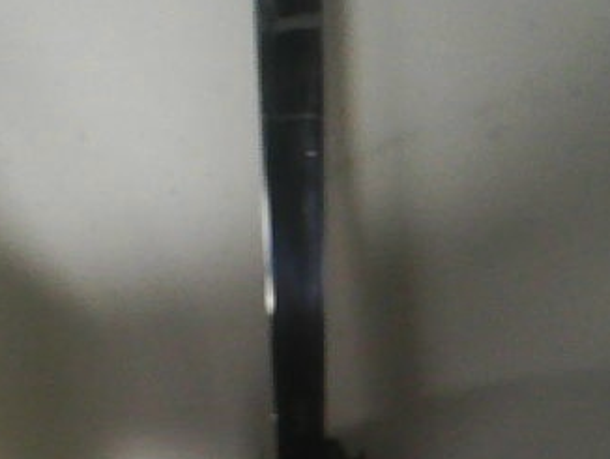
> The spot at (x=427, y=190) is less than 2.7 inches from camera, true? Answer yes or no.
No.
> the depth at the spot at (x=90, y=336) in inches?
The depth is 4.9 inches.
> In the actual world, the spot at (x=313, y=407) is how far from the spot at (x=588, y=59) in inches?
Roughly 2.1 inches in a straight line.
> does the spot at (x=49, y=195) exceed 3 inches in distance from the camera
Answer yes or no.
Yes.
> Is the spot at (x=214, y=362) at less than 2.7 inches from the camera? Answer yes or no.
No.
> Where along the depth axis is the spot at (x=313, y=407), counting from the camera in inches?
Its depth is about 4.7 inches.
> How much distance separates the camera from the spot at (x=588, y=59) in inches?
Approximately 4.3 inches.
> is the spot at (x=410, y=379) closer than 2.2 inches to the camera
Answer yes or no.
No.
